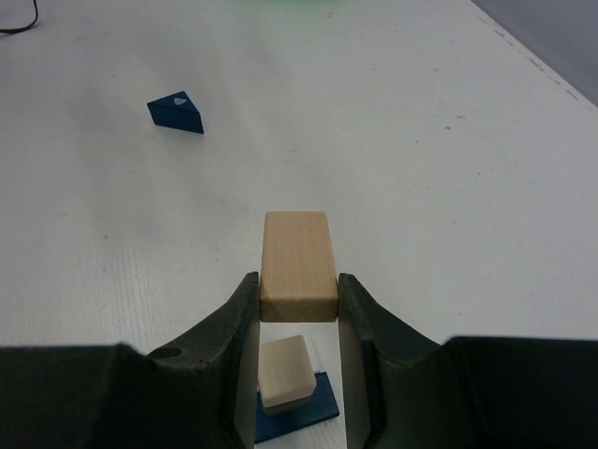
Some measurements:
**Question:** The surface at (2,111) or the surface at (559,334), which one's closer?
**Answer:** surface at (559,334)

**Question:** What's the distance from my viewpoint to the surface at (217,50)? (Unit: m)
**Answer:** 0.485

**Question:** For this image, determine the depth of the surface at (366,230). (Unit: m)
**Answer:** 0.343

